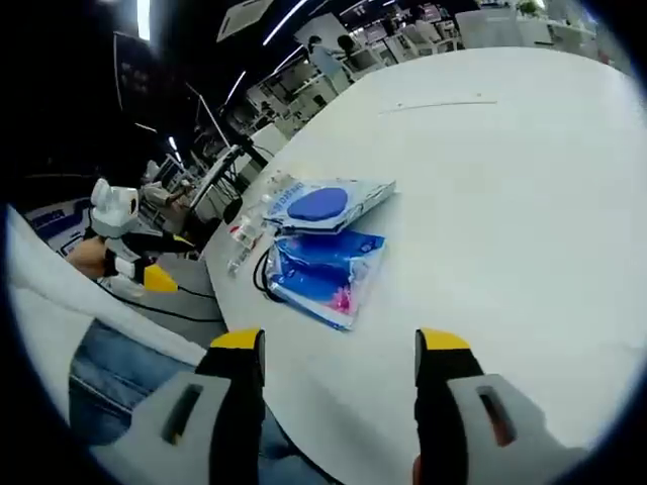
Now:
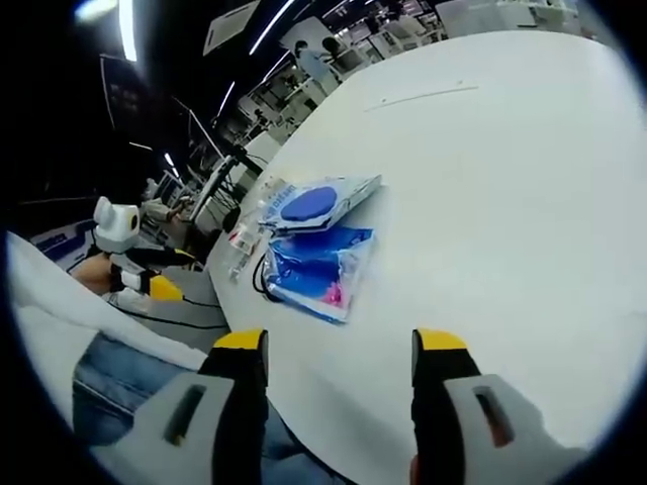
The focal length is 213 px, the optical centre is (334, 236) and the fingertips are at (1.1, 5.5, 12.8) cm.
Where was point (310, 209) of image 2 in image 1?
[320, 210]
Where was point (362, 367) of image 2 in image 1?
[365, 375]
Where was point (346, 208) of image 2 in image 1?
[359, 213]
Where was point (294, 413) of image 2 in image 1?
[291, 418]
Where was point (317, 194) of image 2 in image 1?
[328, 195]
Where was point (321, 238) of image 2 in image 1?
[330, 241]
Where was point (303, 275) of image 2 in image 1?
[309, 277]
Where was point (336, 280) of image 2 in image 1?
[343, 286]
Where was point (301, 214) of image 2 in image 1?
[310, 214]
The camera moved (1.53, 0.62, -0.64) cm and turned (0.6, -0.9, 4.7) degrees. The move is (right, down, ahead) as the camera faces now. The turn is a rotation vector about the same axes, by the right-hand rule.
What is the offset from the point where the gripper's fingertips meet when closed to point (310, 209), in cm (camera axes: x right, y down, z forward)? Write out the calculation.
In image 1: (320, 210)
Lens distortion: small
With the camera's turn undone = (320, 210) rotated by (-0.6, 0.9, -4.7) degrees = (321, 213)
Disparity in x = 321 − 310 = 11 px
Pixels from centre = 321 − 334 = -13 px
Depth = (focal length × move right − pixels from centre × move ahead) / disparity = (213 × 1.53 − (-13) × (-0.64)) / 11 = (325.89 − 8.32) / 11 = 317.57 / 11 = 28.9 cm
Right of the camera = (x − centre x) × depth / focal length = (310 − 334) × 28.9 / 213 = -3.3 cm
Down from the camera = (y − centre y) × depth / focal length = (209 − 236) × 28.9 / 213 = -3.7 cm
From the fingertips = (right, down, depth) − fingertips = (-3.3, -3.7, 28.9) − (1.1, 5.5, 12.8) = (-4.4, -9.2, 16.1) cm
Between the fingers? no
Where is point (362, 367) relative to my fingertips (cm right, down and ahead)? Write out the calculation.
In image 1: (365, 375)
Lens distortion: too large to triangulate
Depth by eye ≈ 15.6 cm
Right of the camera ≈ 2.4 cm
Down from the camera ≈ 11.2 cm
From the fingertips = (right, down, depth) − fingertips = (2.4, 11.2, 15.6) − (1.1, 5.5, 12.8) = (1.3, 5.7, 2.8) cm
Between the fingers? no
